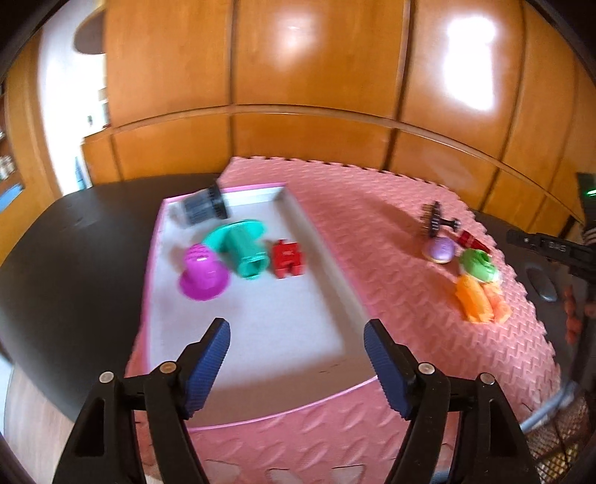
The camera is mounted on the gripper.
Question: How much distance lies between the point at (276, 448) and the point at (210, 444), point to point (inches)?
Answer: 1.9 inches

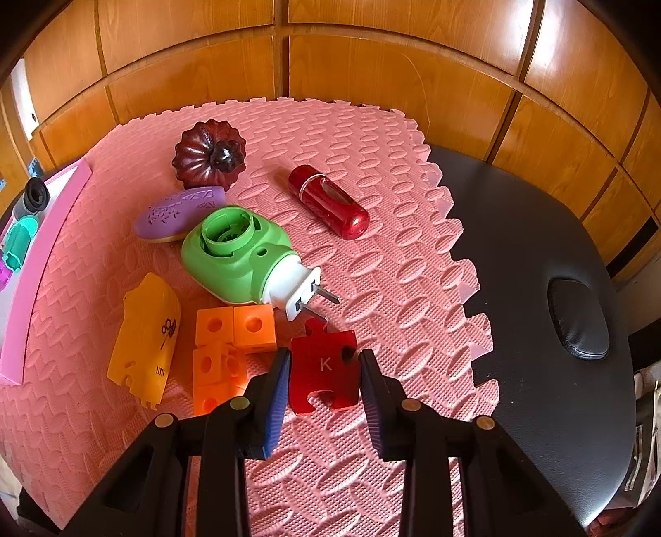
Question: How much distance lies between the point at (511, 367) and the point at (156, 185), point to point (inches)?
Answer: 14.0 inches

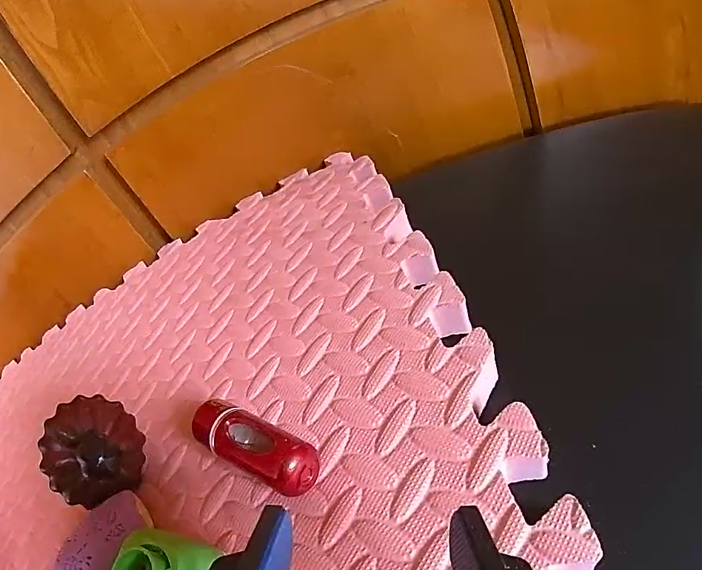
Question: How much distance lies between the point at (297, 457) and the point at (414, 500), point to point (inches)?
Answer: 2.0 inches

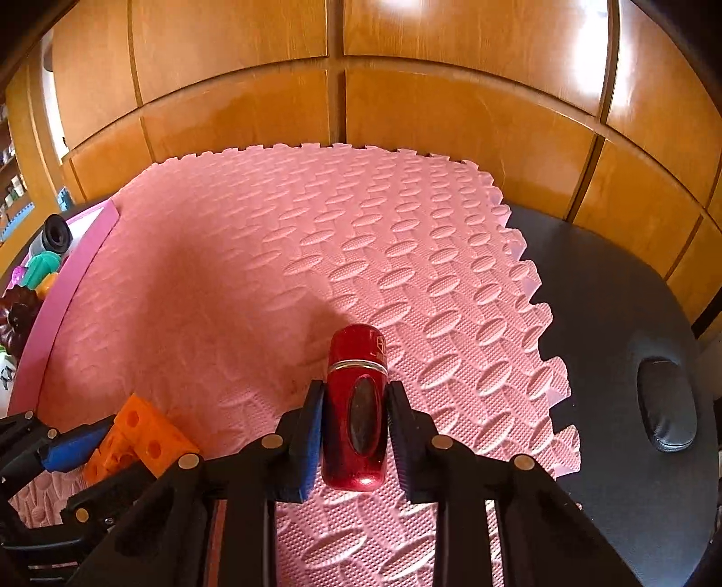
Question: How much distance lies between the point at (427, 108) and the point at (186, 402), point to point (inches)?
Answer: 15.7 inches

